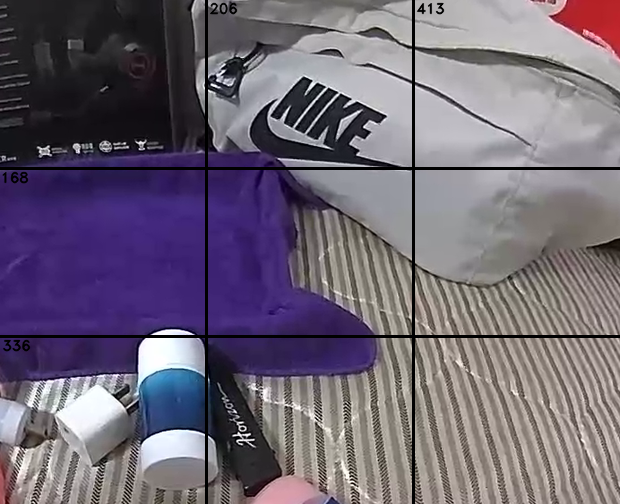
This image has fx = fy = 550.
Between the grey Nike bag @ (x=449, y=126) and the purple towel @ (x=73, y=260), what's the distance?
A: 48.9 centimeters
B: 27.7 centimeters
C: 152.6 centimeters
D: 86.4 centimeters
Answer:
B
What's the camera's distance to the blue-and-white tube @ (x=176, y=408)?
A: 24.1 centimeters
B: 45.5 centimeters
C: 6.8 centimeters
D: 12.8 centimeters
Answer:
A
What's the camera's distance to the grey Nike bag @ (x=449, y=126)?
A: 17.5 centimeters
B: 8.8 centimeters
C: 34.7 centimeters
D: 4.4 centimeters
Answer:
C
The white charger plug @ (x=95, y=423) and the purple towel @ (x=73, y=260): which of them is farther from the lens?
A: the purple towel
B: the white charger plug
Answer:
A
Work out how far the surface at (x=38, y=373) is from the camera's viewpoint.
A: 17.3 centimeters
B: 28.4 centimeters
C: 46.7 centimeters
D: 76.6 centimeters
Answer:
B
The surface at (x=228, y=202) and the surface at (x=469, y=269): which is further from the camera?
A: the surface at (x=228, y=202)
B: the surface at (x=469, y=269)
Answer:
A
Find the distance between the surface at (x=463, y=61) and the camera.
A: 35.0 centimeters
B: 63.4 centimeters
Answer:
A
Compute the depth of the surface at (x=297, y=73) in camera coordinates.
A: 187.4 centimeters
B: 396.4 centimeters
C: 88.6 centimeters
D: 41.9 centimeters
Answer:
D
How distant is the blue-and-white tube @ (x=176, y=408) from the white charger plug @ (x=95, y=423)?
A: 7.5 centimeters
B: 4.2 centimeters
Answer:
B
